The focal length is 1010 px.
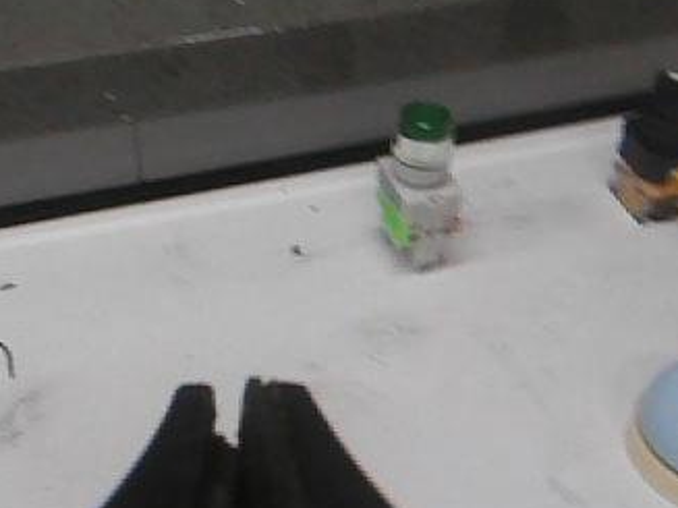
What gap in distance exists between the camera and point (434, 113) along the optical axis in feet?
1.525

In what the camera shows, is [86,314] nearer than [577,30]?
Yes

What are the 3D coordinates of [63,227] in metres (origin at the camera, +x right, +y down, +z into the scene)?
(-0.144, -0.014, 0.522)

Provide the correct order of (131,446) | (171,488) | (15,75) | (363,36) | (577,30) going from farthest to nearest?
(577,30)
(363,36)
(15,75)
(131,446)
(171,488)

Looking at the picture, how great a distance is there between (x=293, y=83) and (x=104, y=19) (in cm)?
10.0

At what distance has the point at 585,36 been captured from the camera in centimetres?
56.3

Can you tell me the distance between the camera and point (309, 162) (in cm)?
57.7

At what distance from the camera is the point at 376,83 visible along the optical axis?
0.550m

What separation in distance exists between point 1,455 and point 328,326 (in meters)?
0.157

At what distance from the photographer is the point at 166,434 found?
0.357ft

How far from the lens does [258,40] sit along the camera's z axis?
0.495 meters

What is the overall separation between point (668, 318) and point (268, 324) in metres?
0.186

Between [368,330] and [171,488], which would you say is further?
[368,330]

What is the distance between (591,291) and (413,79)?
0.148 m

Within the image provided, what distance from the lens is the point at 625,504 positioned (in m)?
0.412

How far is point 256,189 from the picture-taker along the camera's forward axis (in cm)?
55.4

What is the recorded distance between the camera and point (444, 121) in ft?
1.525

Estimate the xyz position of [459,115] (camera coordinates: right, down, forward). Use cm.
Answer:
(6.9, -8.0, 59.3)

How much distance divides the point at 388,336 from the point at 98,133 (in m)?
0.182

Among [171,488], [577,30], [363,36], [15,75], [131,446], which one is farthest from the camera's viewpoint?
[577,30]

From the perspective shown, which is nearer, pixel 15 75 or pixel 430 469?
pixel 430 469

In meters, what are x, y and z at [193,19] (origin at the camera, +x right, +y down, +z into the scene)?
(-0.072, -0.116, 0.497)

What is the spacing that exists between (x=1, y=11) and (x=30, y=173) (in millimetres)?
83
